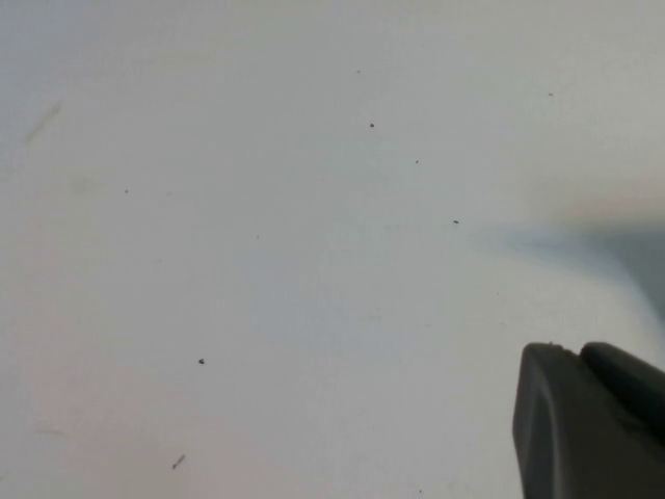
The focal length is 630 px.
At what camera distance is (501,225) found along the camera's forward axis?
31.3cm

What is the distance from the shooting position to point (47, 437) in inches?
9.87

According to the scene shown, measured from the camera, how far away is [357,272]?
0.298 m

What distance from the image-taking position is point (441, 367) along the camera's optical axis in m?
0.260

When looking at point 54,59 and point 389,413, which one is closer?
point 389,413

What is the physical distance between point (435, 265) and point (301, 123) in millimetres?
143

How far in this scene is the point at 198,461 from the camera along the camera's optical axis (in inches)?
9.38

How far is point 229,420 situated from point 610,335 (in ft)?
0.529

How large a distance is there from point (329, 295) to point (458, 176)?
0.353ft

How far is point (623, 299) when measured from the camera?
27.6 cm

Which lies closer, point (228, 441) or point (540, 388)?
point (540, 388)

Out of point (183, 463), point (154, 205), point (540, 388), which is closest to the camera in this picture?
point (540, 388)

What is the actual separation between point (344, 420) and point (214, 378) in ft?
0.193

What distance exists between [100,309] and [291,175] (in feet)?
0.410

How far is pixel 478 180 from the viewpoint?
33.9 cm

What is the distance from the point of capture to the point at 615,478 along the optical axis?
0.235 feet

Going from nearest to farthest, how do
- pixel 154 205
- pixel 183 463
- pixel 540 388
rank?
pixel 540 388
pixel 183 463
pixel 154 205

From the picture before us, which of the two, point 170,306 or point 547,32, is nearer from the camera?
point 170,306

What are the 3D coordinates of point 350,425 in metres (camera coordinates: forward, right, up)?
(0.244, 0.009, -0.065)

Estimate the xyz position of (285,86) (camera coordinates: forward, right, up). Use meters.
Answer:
(0.421, -0.029, 0.115)

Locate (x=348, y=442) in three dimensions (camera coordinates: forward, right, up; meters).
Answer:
(0.239, 0.008, -0.070)

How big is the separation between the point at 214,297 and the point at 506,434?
14.1 cm

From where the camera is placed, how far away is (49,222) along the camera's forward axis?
33.7 cm
